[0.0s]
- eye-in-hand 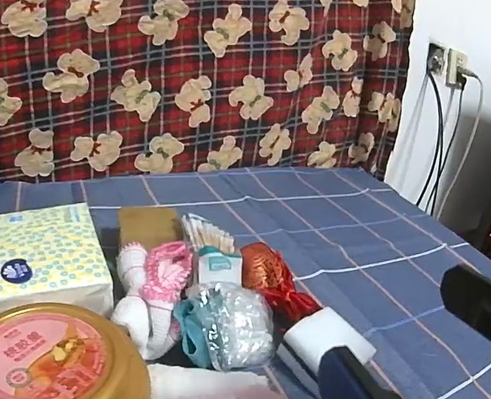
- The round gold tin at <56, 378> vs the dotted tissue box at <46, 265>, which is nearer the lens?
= round gold tin
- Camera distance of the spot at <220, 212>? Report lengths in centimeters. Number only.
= 50.5
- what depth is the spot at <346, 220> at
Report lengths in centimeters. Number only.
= 54.9
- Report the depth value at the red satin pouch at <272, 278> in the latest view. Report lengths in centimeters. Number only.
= 33.6
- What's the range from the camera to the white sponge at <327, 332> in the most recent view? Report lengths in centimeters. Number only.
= 27.6
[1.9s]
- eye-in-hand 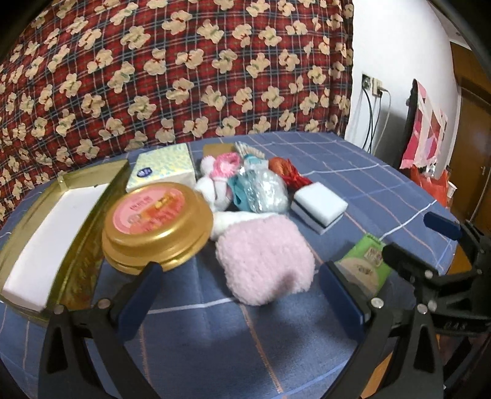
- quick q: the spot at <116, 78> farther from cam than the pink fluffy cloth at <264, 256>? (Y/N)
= Y
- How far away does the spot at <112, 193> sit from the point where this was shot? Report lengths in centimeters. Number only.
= 21.1
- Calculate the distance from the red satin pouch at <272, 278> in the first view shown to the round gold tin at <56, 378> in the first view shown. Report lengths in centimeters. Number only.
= 20.7
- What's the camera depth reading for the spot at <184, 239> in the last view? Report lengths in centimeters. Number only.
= 14.8
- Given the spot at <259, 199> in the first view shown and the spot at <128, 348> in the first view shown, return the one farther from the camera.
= spot at <259, 199> in the first view shown
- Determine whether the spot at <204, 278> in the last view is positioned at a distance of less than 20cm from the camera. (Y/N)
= Y
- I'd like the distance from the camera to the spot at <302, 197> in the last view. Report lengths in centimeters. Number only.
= 22.0
